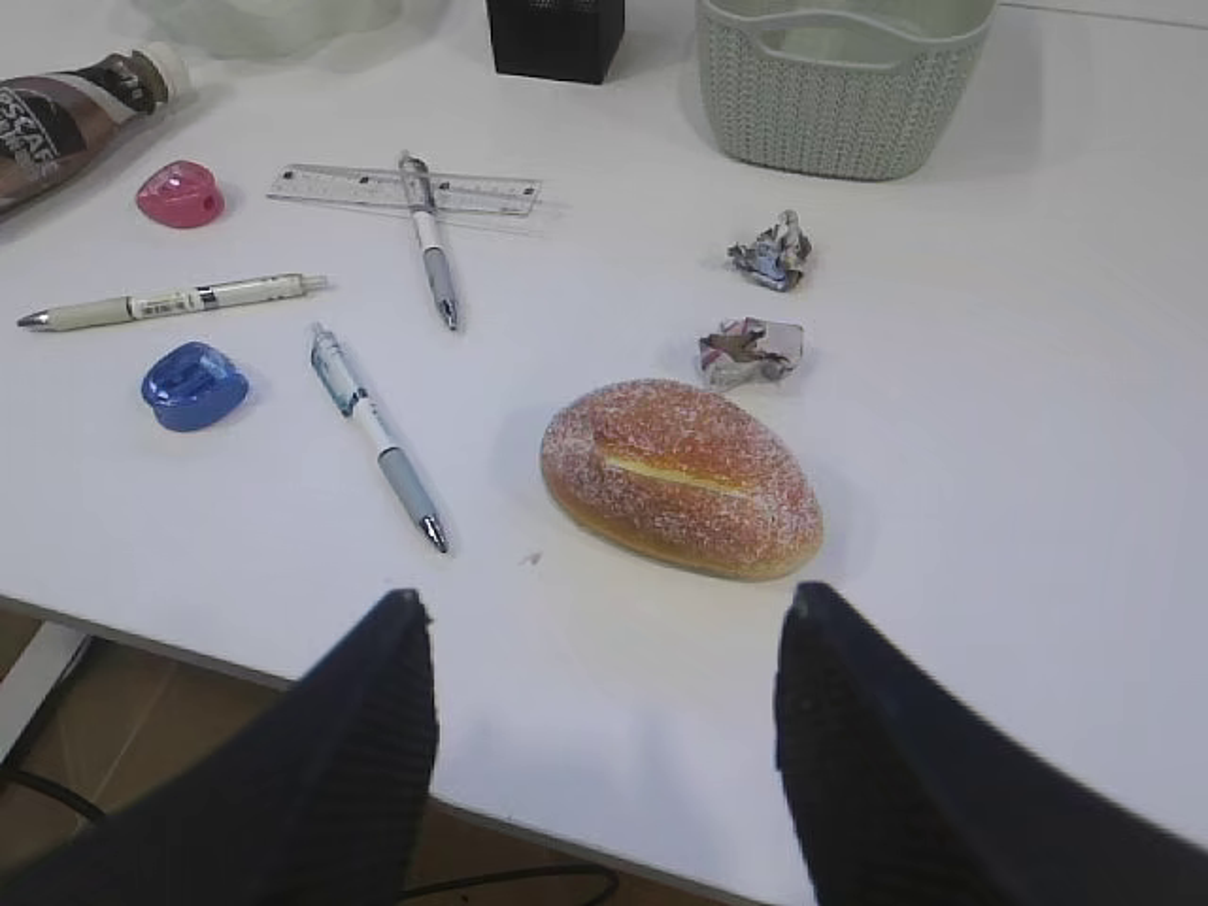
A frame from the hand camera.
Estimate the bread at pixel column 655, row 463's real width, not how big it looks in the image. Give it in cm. 6.6 cm
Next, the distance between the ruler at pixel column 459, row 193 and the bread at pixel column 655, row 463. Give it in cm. 25.7 cm
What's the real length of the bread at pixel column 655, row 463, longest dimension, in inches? 4.4 in
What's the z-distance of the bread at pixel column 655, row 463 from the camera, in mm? 338 mm
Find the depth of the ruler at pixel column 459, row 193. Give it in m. 0.525 m
